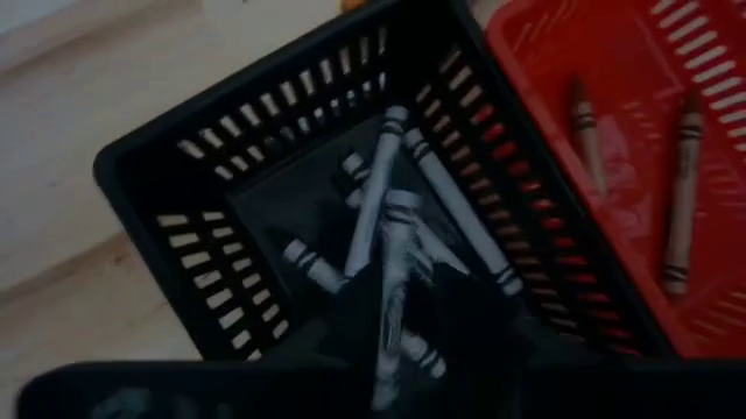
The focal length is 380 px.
As seen by the hand camera, should the hand move up or down to line up on the red basket at <648, 48>?
up
To point my fingers straight at the brown crayon at <692, 121>, up or down in my image?
up
Project the fingertip-to-brown crayon at <692, 121> vector onto the approach axis: how long is it? I need it in cm.
7.1 centimeters
I'd like to know the vertical offset, gripper frame, from my fingers' line to the grey crayon at <451, 197>. I need it in cm.
0.9 centimeters up
